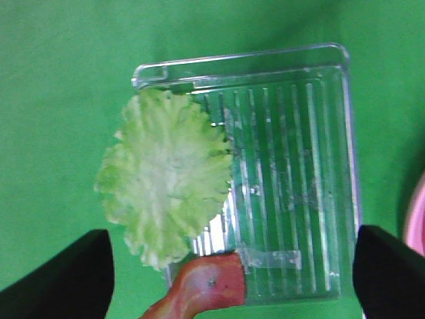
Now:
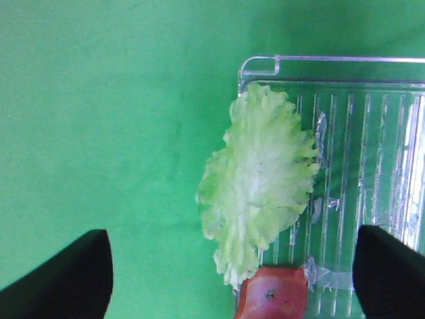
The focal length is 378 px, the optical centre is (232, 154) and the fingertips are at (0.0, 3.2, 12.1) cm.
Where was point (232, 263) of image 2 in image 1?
[149, 246]
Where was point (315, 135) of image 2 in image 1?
[224, 130]
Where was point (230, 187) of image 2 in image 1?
[136, 179]
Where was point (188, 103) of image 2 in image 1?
[111, 116]
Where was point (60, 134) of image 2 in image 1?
[4, 159]
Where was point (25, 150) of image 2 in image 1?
out of view
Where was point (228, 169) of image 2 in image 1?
[129, 162]
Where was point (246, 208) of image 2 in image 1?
[162, 199]
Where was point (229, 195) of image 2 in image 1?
[135, 186]
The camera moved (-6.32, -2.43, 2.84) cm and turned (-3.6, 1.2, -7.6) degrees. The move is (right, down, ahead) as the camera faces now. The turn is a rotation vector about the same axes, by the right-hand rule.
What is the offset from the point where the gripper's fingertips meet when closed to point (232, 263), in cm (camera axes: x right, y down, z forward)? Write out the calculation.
Same point in image 1: (149, 246)
Lens distortion: small
Without the rotation = (149, 246) rotated by (3.6, -1.2, 7.6) degrees = (132, 210)
Parallax in x = 132 - 232 = -100 px
Pixels from centre = 132 - 232 = -100 px
Depth = (focal length × move right - pixels from centre × move ahead) / parallax = (378 × (-6.32) - (-100) × 2.84) / (-100) = (-2388.96 - (-284)) / (-100) = -2104.96 / (-100) = 21.0 cm
Right of the camera = (x - centre x) × depth / focal length = (232 - 232) × 21.0 / 378 = 0.0 cm
Down from the camera = (y - centre y) × depth / focal length = (263 - 154) × 21.0 / 378 = 6.1 cm
Offset = (right, down, depth) - fingertips = (0.0, 6.1, 21.0) - (0.0, 3.2, 12.1) = (0.0, 2.9, 8.9) cm
Between the fingers? no
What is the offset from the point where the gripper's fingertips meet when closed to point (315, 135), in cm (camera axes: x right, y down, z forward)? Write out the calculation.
Same point in image 1: (224, 130)
Lens distortion: small
Without the rotation = (224, 130) rotated by (3.6, -1.2, 7.6) degrees = (221, 105)
Parallax in x = 221 - 315 = -94 px
Pixels from centre = 221 - 232 = -11 px
Depth = (focal length × move right - pixels from centre × move ahead) / parallax = (378 × (-6.32) - (-11) × 2.84) / (-94) = (-2388.96 - (-31.24)) / (-94) = -2357.72 / (-94) = 25.1 cm
Right of the camera = (x - centre x) × depth / focal length = (315 - 232) × 25.1 / 378 = 5.5 cm
Down from the camera = (y - centre y) × depth / focal length = (135 - 154) × 25.1 / 378 = -1.3 cm
Offset = (right, down, depth) - fingertips = (5.5, -1.3, 25.1) - (0.0, 3.2, 12.1) = (5.5, -4.5, 13.0) cm
Between the fingers? no
